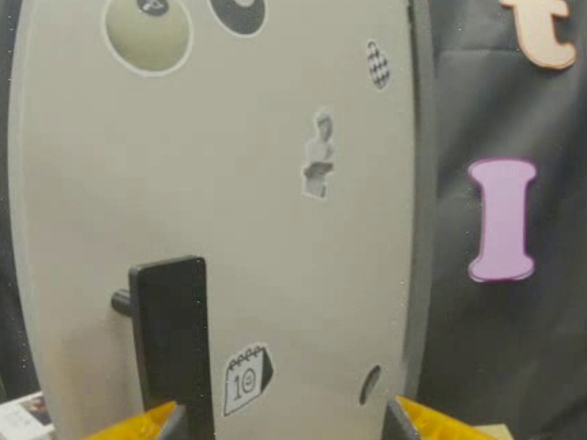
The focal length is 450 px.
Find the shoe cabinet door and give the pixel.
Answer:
(218, 191)

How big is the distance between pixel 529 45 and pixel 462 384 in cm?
100.2

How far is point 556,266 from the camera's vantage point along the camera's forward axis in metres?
0.96

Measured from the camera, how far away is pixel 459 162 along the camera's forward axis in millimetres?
984

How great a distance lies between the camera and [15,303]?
1.05 m

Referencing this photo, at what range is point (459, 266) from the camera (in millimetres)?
997

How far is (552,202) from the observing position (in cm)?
95.3

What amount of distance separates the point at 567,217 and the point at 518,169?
0.19 meters

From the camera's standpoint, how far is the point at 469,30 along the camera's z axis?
951mm

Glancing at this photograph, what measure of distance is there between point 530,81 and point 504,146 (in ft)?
0.69

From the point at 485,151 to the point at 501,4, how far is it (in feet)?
1.51

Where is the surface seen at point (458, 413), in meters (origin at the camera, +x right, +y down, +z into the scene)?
(0.451, 0.583, 1.034)

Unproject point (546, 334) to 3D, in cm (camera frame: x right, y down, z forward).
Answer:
(65.5, 32.1, 97.9)

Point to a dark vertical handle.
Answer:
[180,380]

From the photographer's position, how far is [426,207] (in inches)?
17.60

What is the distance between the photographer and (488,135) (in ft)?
3.17
